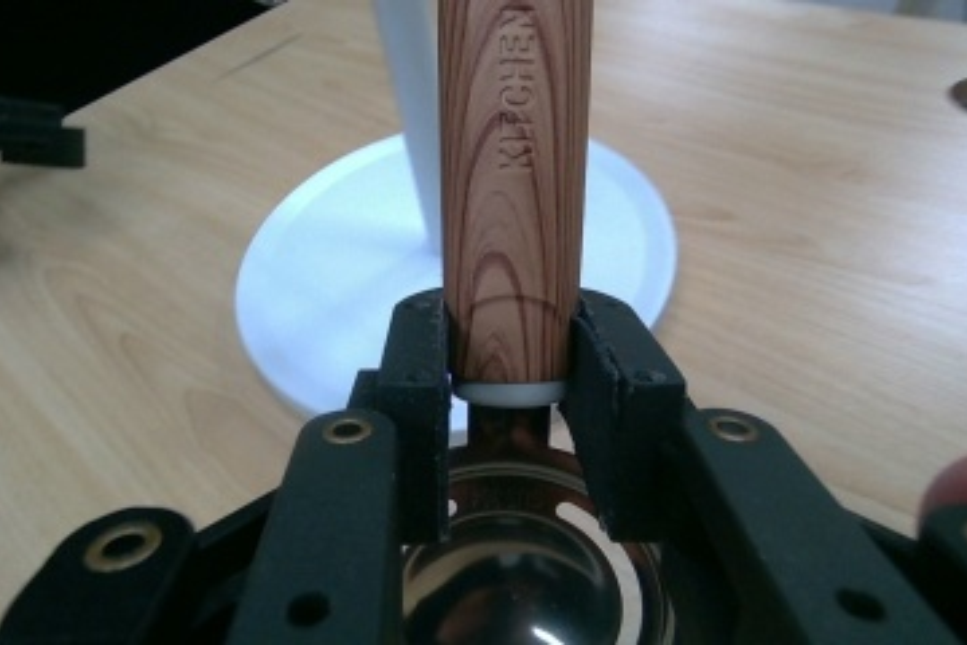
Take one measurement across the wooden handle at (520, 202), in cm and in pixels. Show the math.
True size: about 2.3 cm
Edge pixels: (441, 202), (581, 202)
Size in the image = 581 - 441 = 140 px
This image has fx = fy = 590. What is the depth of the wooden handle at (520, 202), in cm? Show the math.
Depth = focal length * true size / size in the image = 590 * 2.3 / 140 = 9.7 cm
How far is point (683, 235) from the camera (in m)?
0.280
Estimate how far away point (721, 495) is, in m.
0.062
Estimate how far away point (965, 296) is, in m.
0.237
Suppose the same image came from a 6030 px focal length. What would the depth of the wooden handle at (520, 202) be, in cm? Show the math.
Depth = focal length * true size / size in the image = 6030 * 2.3 / 140 = 99.1 cm
